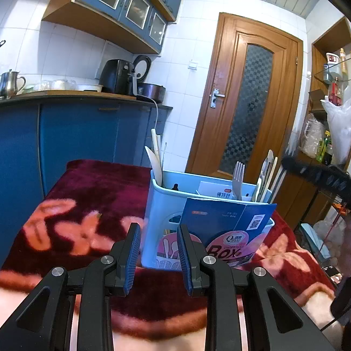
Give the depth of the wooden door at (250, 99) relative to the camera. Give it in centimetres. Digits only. 125.0
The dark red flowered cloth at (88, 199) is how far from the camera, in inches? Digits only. 11.1
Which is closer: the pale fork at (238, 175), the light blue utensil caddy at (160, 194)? light blue utensil caddy
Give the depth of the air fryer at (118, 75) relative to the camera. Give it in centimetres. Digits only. 92.6
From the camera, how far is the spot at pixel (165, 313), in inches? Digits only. 5.2
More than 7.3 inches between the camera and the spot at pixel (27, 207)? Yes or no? Yes.
